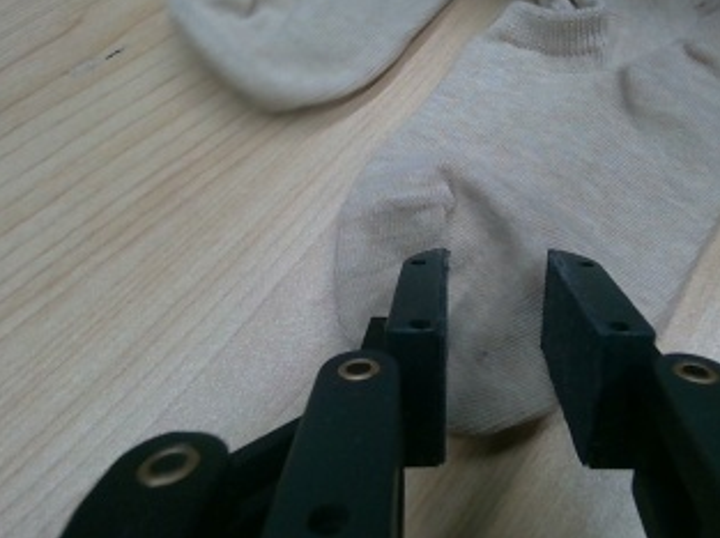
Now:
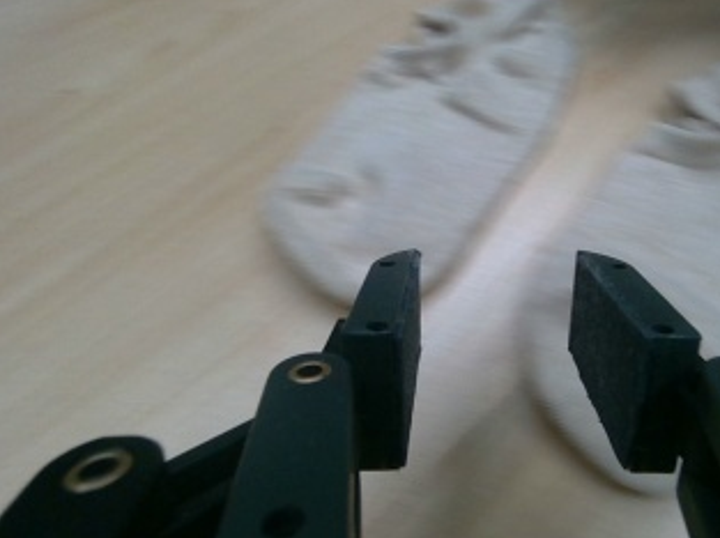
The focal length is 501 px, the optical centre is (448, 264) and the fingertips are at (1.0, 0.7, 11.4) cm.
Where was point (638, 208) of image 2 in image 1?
[492, 103]
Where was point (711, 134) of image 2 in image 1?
[574, 12]
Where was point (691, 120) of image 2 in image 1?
out of view
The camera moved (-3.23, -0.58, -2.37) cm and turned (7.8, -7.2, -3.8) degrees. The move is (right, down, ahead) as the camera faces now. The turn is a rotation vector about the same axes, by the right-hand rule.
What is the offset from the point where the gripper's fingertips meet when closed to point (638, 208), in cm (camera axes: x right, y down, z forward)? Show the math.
In image 1: (492, 103)
Lens distortion: small
Corrected for the turn = (492, 103) rotated by (-7.8, 7.2, 3.8) degrees = (562, 178)
Disparity in x = 562 - 638 = -76 px
Pixels from centre = 562 - 448 = 114 px
Depth = (focal length * move right - pixels from centre * move ahead) / disparity = (501 * (-3.23) - 114 * (-2.37)) / (-76) = (-1618.23 - (-270.18)) / (-76) = -1348.05 / (-76) = 17.7 cm
Right of the camera = (x - centre x) * depth / focal length = (638 - 448) * 17.7 / 501 = 6.7 cm
Down from the camera = (y - centre y) * depth / focal length = (208 - 264) * 17.7 / 501 = -2.0 cm
Offset = (right, down, depth) - fingertips = (6.7, -2.0, 17.7) - (1.0, 0.7, 11.4) = (5.7, -2.7, 6.3) cm
Would the fingertips close on that exact spot? no
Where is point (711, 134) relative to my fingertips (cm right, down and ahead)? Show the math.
In image 1: (574, 12)
Lens distortion: small
Corrected for the turn = (574, 12) rotated by (-7.8, 7.2, 3.8) degrees = (649, 95)
Disparity in x = 649 - 711 = -62 px
Pixels from centre = 649 - 448 = 201 px
Depth = (focal length * move right - pixels from centre * move ahead) / disparity = (501 * (-3.23) - 201 * (-2.37)) / (-62) = (-1618.23 - (-476.37)) / (-62) = -1141.86 / (-62) = 18.4 cm
Right of the camera = (x - centre x) * depth / focal length = (711 - 448) * 18.4 / 501 = 9.7 cm
Down from the camera = (y - centre y) * depth / focal length = (134 - 264) * 18.4 / 501 = -4.8 cm
Offset = (right, down, depth) - fingertips = (9.7, -4.8, 18.4) - (1.0, 0.7, 11.4) = (8.7, -5.5, 7.0) cm
Would the fingertips close on that exact spot? no
